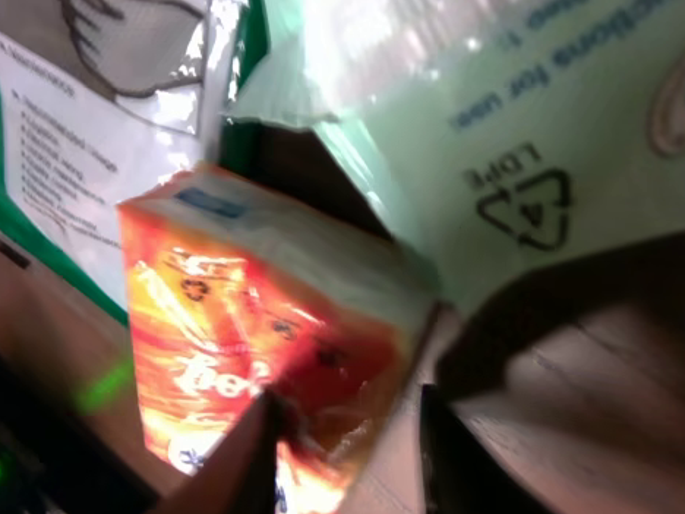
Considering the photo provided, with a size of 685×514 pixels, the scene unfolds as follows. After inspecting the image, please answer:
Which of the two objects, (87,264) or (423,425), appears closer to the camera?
(423,425)

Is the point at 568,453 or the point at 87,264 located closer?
the point at 568,453

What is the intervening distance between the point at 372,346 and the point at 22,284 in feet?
0.63

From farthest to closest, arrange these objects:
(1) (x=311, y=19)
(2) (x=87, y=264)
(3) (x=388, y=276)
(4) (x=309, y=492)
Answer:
(2) (x=87, y=264)
(4) (x=309, y=492)
(3) (x=388, y=276)
(1) (x=311, y=19)

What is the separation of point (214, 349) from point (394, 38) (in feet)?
0.19

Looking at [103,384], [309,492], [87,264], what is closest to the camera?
[309,492]

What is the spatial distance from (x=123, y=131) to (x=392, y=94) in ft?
0.21

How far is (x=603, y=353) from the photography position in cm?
7.1

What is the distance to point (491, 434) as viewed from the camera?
0.09m

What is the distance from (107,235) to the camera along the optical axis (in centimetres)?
10.8

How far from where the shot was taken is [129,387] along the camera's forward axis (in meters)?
0.18

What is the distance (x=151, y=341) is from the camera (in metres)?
0.08

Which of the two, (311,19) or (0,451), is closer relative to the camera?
(311,19)

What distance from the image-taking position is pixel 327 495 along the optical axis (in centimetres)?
8.8

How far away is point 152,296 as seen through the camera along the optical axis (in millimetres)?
77

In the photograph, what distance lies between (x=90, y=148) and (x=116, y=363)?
0.11 meters

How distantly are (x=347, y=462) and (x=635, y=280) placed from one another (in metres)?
0.05

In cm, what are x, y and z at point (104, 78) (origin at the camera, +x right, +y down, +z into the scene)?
(-4.2, -3.2, 8.3)

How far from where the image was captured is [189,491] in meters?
0.06

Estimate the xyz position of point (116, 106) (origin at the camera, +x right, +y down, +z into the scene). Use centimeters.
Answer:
(-4.1, -2.7, 8.5)

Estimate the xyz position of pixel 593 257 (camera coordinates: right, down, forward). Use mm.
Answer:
(34, 0, 64)

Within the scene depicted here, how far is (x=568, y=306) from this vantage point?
0.07 meters
